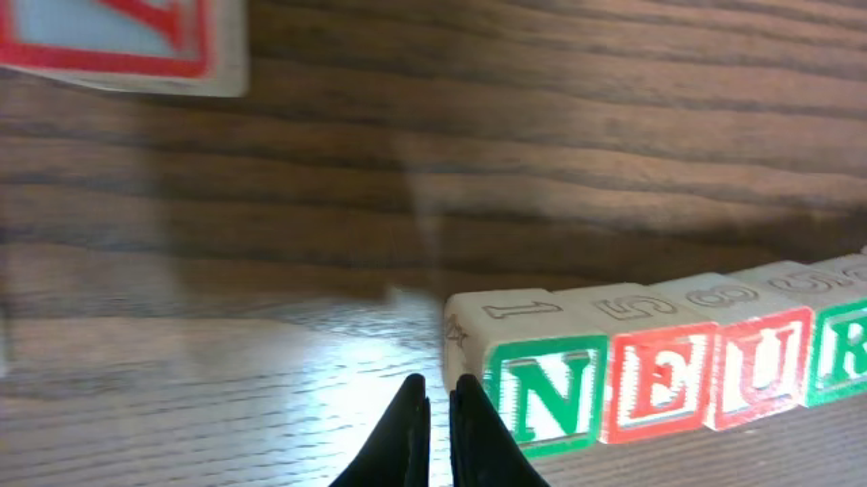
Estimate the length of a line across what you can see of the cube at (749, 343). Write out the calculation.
Actual span ≈ 3.9 cm
Opposite edges: (721, 275), (777, 411)
Span in pixels = √((777 - 721)² + (411 - 275)²) = 147 px
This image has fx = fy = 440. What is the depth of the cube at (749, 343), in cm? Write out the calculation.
Depth = focal length × actual span / span in pixels = 440 × 3.9 / 147 = 11.7 cm
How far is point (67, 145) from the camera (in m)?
0.089
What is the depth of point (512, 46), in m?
0.108
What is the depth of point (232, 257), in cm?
10.2
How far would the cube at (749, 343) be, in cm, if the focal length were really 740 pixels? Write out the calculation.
Depth = focal length × actual span / span in pixels = 740 × 3.9 / 147 = 19.6 cm
